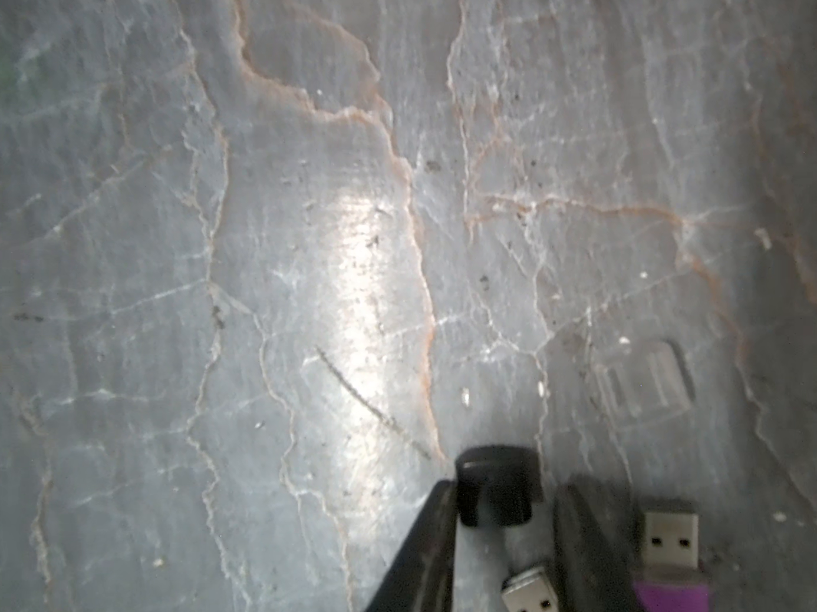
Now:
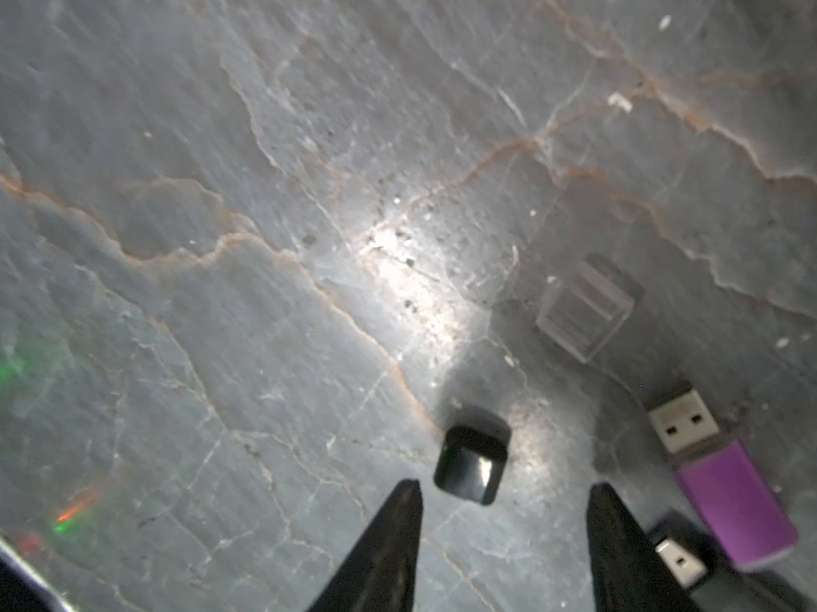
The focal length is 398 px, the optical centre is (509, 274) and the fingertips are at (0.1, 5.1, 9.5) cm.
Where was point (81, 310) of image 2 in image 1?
[149, 71]
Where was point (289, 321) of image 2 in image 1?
[358, 221]
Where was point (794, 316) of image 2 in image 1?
[800, 499]
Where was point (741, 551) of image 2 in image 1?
out of view
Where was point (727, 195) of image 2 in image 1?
[803, 364]
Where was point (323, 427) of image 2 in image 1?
[315, 339]
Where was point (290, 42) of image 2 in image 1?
[535, 9]
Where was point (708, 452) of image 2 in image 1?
[675, 581]
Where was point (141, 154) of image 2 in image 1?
out of view
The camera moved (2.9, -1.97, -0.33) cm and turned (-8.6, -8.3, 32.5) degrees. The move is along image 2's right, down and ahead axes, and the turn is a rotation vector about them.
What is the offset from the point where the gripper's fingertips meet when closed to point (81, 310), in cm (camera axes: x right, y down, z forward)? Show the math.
In image 1: (149, 71)
Lens distortion: small, but non-square pixels can throw off triangulation
Depth: about 11.1 cm
Right of the camera = (x - centre x) * depth / focal length = (81 - 509) * 11.1 / 398 = -11.9 cm
Down from the camera = (y - centre y) * depth / focal length = (310 - 274) * 11.1 / 398 = 1.0 cm
From the fingertips = (right, down, depth) - fingertips = (-11.9, 1.0, 11.1) - (0.1, 5.1, 9.5) = (-12.0, -4.1, 1.6) cm
Would closing now pinch that exact spot? no
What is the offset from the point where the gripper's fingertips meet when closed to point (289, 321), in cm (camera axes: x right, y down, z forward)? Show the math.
In image 1: (358, 221)
Lens distortion: small
With the camera's turn undone = (358, 221) rotated by (8.6, 8.3, -32.5) degrees = (396, 238)
Shift in x = 396 - 289 = 107 px
Pixels from centre = 396 - 509 = -113 px
Depth = (focal length * move right - pixels from centre * move ahead) / shift = (398 * 2.9 - (-113) * (-0.33)) / 107 = (1154.2 - 37.29) / 107 = 1116.91 / 107 = 10.4 cm
Right of the camera = (x - centre x) * depth / focal length = (289 - 509) * 10.4 / 398 = -5.7 cm
Down from the camera = (y - centre y) * depth / focal length = (321 - 274) * 10.4 / 398 = 1.2 cm
From the fingertips = (right, down, depth) - fingertips = (-5.7, 1.2, 10.4) - (0.1, 5.1, 9.5) = (-5.8, -3.9, 0.9) cm
Would closing now pinch that exact spot? no
